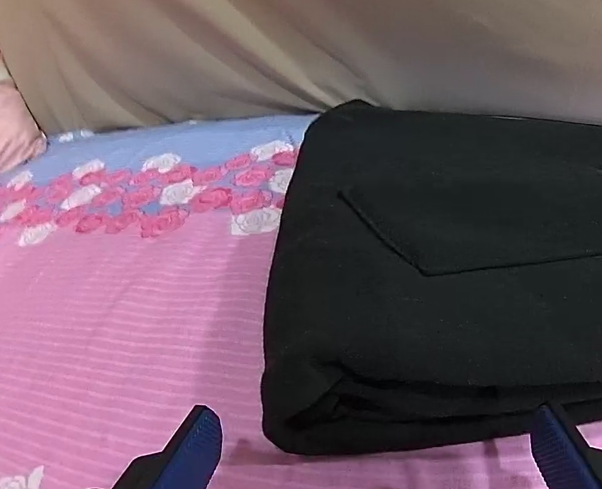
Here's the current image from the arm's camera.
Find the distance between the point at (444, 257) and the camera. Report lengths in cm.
The point at (444, 257) is at a depth of 14.8 centimeters.
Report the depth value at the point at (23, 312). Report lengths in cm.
The distance from the camera to the point at (23, 312) is 24.1 centimeters.
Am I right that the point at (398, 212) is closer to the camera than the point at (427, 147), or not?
Yes.
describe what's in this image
A folded black cloth item, likely a garment, lies on a pink and blue cover with pink and white roses, with two blue gripper tips at the bottom edge and draped beige-grey fabric behind.
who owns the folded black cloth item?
can't tell from the photo
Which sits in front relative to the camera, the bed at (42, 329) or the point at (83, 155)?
Out of the bed at (42, 329) and the point at (83, 155), closest to the camera is the bed at (42, 329).
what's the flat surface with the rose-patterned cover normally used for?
sleeping or resting on
